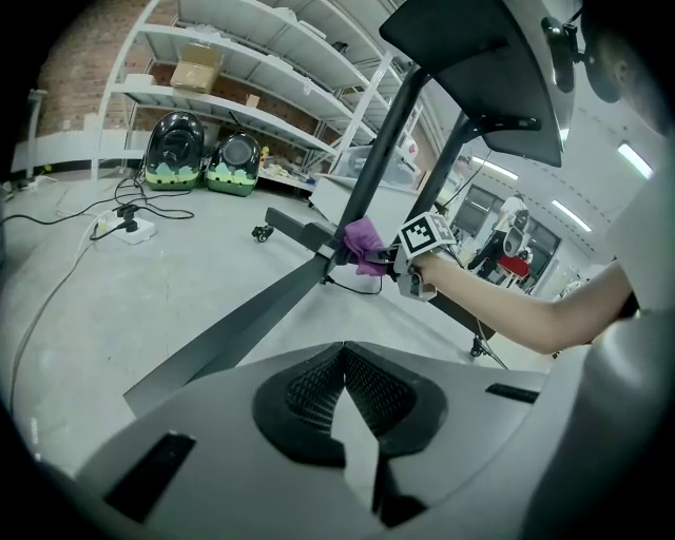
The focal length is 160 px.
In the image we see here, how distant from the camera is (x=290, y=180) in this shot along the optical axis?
1330 mm

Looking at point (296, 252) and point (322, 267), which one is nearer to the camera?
point (322, 267)

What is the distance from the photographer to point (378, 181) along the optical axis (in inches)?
13.03

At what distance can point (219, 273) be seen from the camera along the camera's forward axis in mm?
316

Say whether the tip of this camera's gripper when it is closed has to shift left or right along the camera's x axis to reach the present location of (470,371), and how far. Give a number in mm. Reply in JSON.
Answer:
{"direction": "right", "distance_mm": 55}

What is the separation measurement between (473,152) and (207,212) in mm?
5397

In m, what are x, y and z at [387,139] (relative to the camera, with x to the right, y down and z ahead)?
(0.100, -0.266, 0.281)

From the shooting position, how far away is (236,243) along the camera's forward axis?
1.476ft

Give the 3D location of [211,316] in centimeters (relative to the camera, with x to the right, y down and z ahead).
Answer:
(-22.3, 9.1, 22.5)

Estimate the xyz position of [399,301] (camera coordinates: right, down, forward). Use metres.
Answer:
(0.210, 0.130, 0.543)

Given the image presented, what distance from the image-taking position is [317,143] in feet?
4.08

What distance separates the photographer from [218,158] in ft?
2.31

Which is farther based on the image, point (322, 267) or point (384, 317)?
point (384, 317)

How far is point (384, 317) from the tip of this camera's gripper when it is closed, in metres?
0.35

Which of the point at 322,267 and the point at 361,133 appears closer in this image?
the point at 322,267

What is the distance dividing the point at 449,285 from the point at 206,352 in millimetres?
339

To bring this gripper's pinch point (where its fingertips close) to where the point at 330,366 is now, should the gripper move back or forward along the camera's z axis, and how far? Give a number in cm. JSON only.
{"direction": "back", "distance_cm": 2.3}

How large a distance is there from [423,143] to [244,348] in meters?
4.86

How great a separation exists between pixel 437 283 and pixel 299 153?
85.28 inches

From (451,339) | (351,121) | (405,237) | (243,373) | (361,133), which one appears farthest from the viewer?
(361,133)

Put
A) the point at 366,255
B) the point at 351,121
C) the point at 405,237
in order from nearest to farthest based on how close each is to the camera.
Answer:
the point at 405,237 < the point at 366,255 < the point at 351,121

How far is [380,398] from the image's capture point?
69 mm

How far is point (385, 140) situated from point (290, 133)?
51.47 inches

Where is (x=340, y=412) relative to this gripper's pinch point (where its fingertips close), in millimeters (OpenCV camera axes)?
(-8, 165, 75)

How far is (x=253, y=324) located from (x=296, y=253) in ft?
1.40

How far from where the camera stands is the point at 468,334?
51.6 cm

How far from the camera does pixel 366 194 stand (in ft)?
1.11
